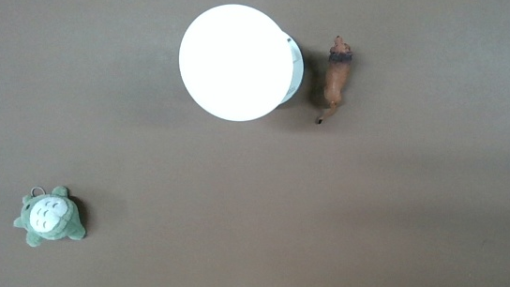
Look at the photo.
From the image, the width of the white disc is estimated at 4.6 in.
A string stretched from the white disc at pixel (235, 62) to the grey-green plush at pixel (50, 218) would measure 17.8 in.
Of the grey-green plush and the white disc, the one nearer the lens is the white disc.
